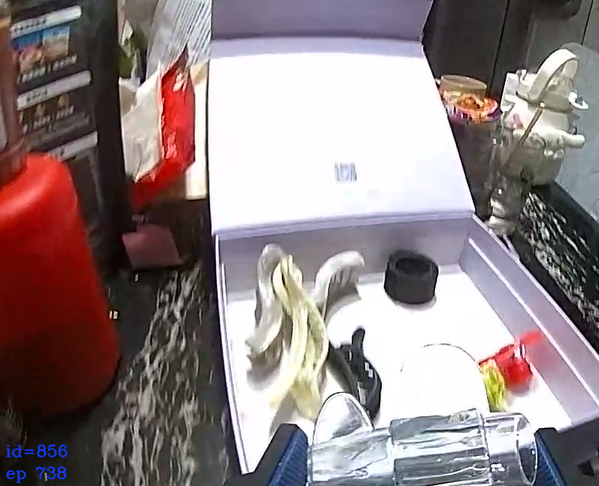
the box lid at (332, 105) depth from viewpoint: 408 millimeters
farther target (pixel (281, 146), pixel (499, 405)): pixel (281, 146)
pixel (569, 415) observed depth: 256 millimeters
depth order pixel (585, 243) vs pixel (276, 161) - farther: pixel (585, 243)
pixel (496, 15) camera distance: 2695 millimeters
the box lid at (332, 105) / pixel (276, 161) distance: 79 millimeters
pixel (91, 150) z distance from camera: 332 millimeters
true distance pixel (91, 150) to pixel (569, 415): 402 millimeters
